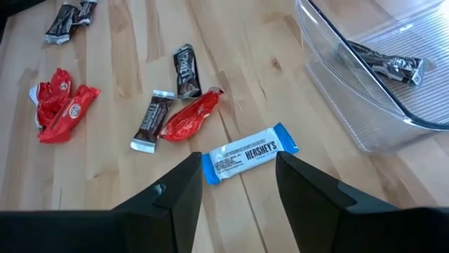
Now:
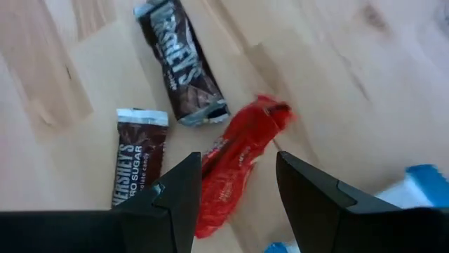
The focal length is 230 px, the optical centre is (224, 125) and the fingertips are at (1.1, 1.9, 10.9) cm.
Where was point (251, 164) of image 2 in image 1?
[204, 117]
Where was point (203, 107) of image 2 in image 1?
[189, 91]
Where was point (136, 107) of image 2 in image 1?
[162, 90]
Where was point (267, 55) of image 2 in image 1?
[225, 76]
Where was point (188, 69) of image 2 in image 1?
[187, 76]
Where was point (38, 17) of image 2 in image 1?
[132, 53]
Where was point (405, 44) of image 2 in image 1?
[287, 76]
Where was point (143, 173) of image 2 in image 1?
[156, 116]
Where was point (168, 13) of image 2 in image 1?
[186, 53]
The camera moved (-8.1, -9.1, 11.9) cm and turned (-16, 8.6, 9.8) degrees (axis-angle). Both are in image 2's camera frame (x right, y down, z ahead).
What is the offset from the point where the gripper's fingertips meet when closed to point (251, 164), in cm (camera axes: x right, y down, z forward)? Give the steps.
In image 1: (204, 117)
Lens distortion: small
Corrected for the turn = (204, 117) rotated by (16, -8.6, -9.8) degrees = (160, 56)
Disparity in y = 56 - 164 = -108 px
Pixels from centre = 56 - 125 = -69 px
Depth = (focal length * move down - pixels from centre * move ahead) / disparity = (230 * (-9.1) - (-69) * 11.9) / (-108) = (-2093 - (-821.1)) / (-108) = -1271.9 / (-108) = 11.8 cm
Right of the camera = (x - centre x) * depth / focal length = (251 - 224) * 11.8 / 230 = 1.4 cm
Down from the camera = (y - centre y) * depth / focal length = (164 - 125) * 11.8 / 230 = 2.0 cm
Offset = (right, down, depth) - fingertips = (1.4, 2.0, 11.8) - (1.1, 1.9, 10.9) = (0.3, 0.1, 0.9) cm
Would closing now pinch that exact spot? maybe
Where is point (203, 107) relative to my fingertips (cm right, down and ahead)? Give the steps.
In image 1: (189, 91)
Lens distortion: small
Corrected for the turn = (189, 91) rotated by (16, -8.6, -9.8) degrees = (136, 29)
Disparity in y = 29 - 107 = -78 px
Pixels from centre = 29 - 125 = -96 px
Depth = (focal length * move down - pixels from centre * move ahead) / disparity = (230 * (-9.1) - (-96) * 11.9) / (-78) = (-2093 - (-1142.4)) / (-78) = -950.6 / (-78) = 12.2 cm
Right of the camera = (x - centre x) * depth / focal length = (203 - 224) * 12.2 / 230 = -1.1 cm
Down from the camera = (y - centre y) * depth / focal length = (107 - 125) * 12.2 / 230 = -1.0 cm
Offset = (right, down, depth) - fingertips = (-1.1, -1.0, 12.2) - (1.1, 1.9, 10.9) = (-2.2, -2.9, 1.3) cm
Would closing now pinch that exact spot? no
